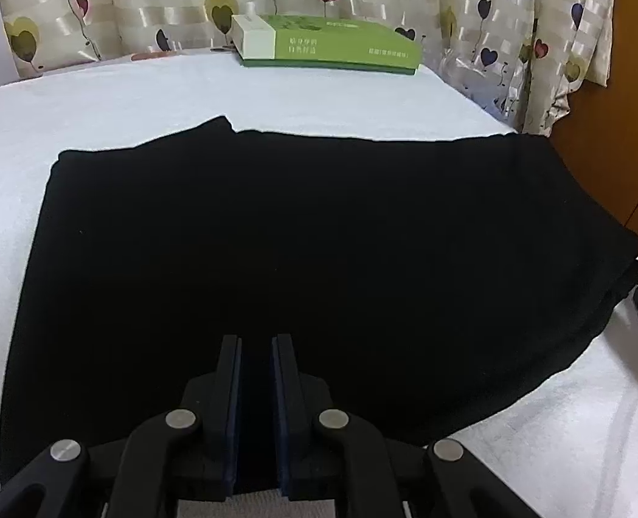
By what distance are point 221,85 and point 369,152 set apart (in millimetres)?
191

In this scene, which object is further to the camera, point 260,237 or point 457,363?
point 260,237

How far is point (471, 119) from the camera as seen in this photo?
1.270ft

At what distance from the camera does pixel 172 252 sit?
0.157 meters

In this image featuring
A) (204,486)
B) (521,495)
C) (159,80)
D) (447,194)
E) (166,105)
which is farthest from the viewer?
(159,80)

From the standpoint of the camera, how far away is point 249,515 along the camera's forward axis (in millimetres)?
106

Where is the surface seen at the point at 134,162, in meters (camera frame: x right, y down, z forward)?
(-0.107, -0.057, 0.194)

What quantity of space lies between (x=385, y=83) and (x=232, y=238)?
0.340 m

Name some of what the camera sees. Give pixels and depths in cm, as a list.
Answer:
- green box [321,44]: 39.7 cm

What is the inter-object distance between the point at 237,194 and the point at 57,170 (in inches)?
4.55

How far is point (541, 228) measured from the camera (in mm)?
230

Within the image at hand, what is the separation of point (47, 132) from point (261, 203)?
0.741 ft

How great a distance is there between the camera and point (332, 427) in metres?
0.076

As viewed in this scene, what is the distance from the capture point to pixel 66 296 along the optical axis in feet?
0.424

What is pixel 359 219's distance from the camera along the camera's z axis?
202mm

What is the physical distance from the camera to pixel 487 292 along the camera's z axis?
0.184 m

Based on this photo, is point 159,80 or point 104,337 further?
point 159,80

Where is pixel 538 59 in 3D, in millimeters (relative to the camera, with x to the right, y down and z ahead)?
(550, -458, 689)
